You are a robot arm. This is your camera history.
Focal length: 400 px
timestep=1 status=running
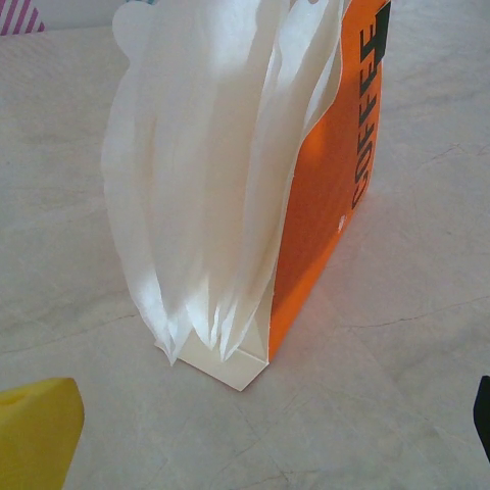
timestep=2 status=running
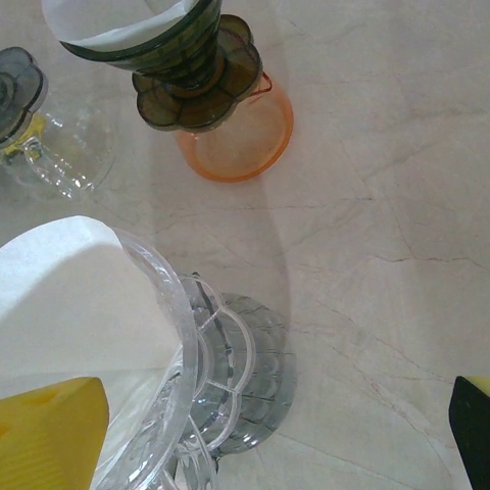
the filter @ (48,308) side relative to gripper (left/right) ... left
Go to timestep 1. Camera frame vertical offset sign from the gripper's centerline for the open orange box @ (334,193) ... up
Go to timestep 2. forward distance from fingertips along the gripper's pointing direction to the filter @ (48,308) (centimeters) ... 5.7
